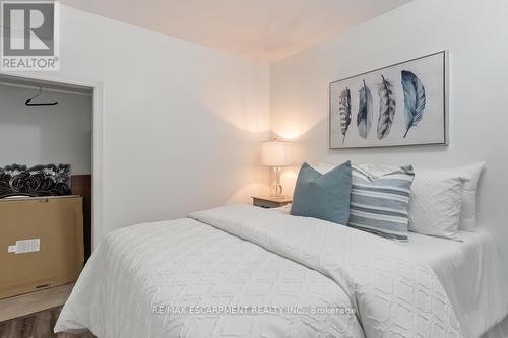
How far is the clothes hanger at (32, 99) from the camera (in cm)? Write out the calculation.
Edges: (24, 102), (58, 102)
Actual span ≈ 34.3 cm
Span in pixels = 58 − 24 = 34 px
Focal length ≈ 280 px
Distance from the camera = focal length × actual span ÷ span in pixels = 280 × 34.3 ÷ 34 = 282.5 cm
